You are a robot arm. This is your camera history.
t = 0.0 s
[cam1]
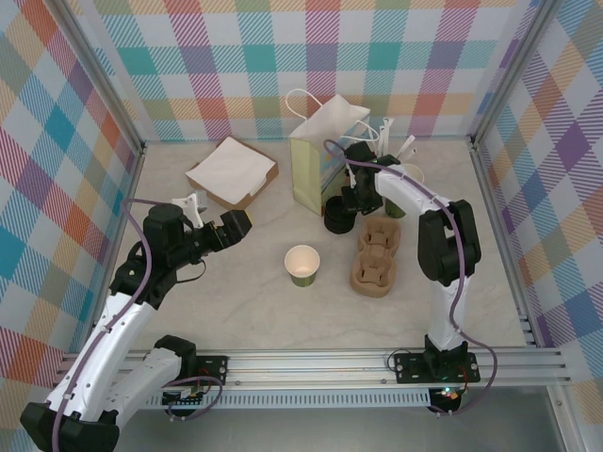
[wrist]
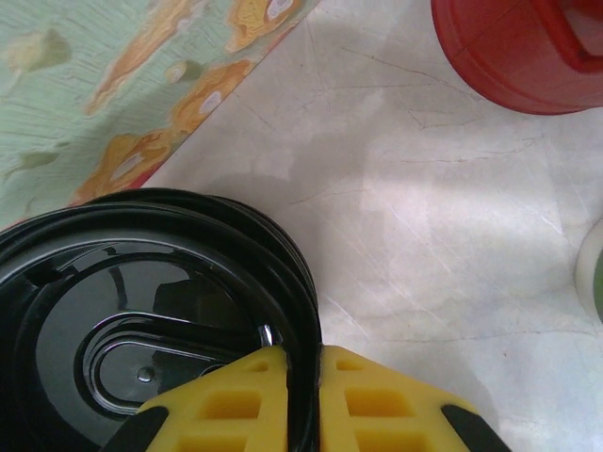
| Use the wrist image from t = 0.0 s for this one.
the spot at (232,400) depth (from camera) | 70 mm |
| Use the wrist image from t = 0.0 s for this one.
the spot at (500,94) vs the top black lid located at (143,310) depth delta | 26 mm |
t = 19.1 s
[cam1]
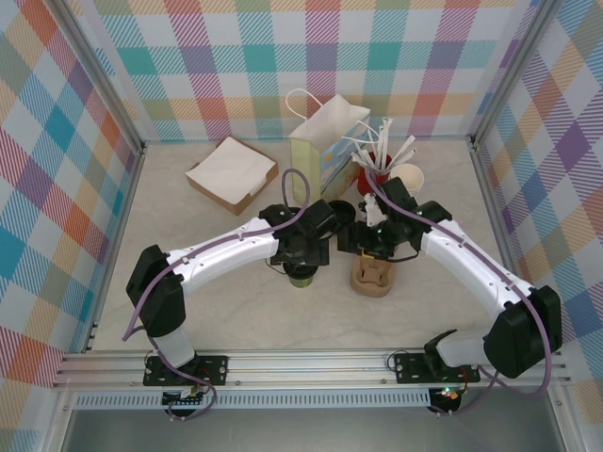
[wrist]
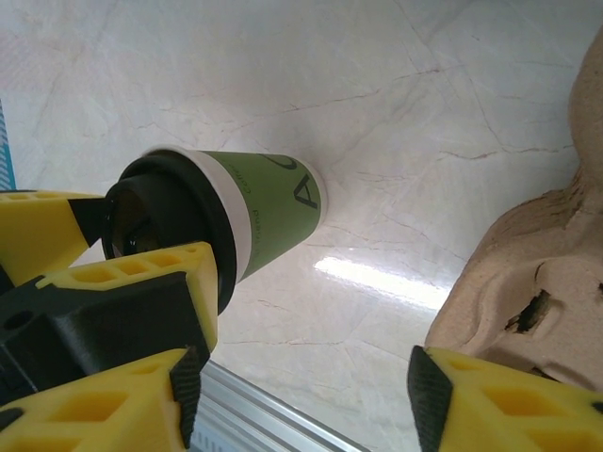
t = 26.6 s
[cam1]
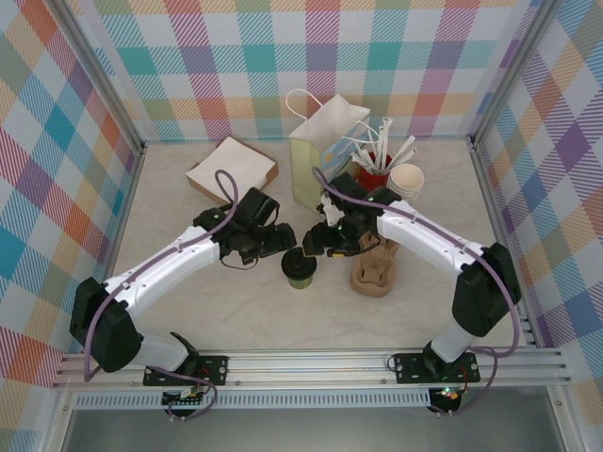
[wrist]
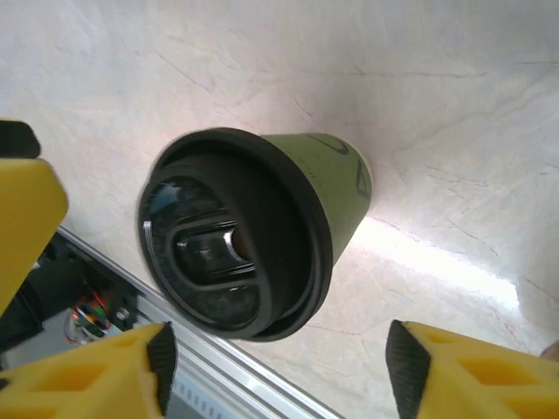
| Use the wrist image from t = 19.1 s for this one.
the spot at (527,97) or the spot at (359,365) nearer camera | the spot at (527,97) |
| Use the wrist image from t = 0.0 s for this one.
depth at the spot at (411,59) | 138 mm |
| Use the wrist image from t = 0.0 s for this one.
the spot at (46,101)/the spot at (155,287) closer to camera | the spot at (46,101) |
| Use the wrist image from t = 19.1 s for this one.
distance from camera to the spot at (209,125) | 314 mm |
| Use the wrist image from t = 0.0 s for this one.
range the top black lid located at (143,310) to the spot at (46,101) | 57 mm |
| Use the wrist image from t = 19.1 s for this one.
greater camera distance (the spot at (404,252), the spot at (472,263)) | the spot at (404,252) |
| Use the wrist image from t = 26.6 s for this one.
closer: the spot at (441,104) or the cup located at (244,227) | the cup located at (244,227) |
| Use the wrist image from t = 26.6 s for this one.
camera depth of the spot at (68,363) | 69 mm |
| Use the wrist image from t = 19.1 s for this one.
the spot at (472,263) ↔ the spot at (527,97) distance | 110 mm |
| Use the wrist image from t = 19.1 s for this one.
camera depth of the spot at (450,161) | 212 mm |
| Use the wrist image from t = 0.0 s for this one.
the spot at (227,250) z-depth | 81 mm |
